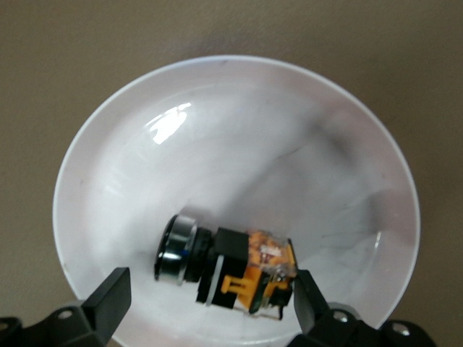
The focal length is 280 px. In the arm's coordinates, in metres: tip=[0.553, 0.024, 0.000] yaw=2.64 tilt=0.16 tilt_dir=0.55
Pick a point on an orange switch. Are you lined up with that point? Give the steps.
Orange switch: at (232, 271)
Going straight down, the gripper lands at: (215, 271)
Offset right in the picture ≈ 0.013 m
Offset up in the picture ≈ 0.023 m
Picture right, in the arm's axes = (cos(yaw), sin(yaw)) = (cos(2.64), sin(2.64)) = (-0.877, 0.481)
Picture up, in the arm's axes = (-sin(yaw), cos(yaw)) = (-0.481, -0.877)
Move = offset right × picture right + offset up × picture up = 0.013 × (-0.877, 0.481) + 0.023 × (-0.481, -0.877) = (-0.022, -0.014) m
Goal = tip + move = (0.553, 0.024) + (-0.022, -0.014) = (0.531, 0.010) m
Distance to move = √((-0.022)² + (-0.014)²) = 0.026 m
Lined up (within 0.02 m)? 0.026 ≥ 0.02, so no
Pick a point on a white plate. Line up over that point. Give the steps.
White plate: at (108, 180)
Going straight down, the gripper lands at: (215, 271)
Offset right in the picture ≈ -0.058 m
Offset up in the picture ≈ 0.058 m
Picture right, in the arm's axes = (cos(yaw), sin(yaw)) = (cos(2.64), sin(2.64)) = (-0.877, 0.481)
Picture up, in the arm's axes = (-sin(yaw), cos(yaw)) = (-0.481, -0.877)
Move = offset right × picture right + offset up × picture up = -0.058 × (-0.877, 0.481) + 0.058 × (-0.481, -0.877) = (0.023, -0.079) m
Goal = tip + move = (0.553, 0.024) + (0.023, -0.079) = (0.576, -0.055) m
Distance to move = √(0.023² + (-0.079)²) = 0.082 m
Lined up to begin with (within 0.02 m)? 0.082 ≥ 0.02, so no
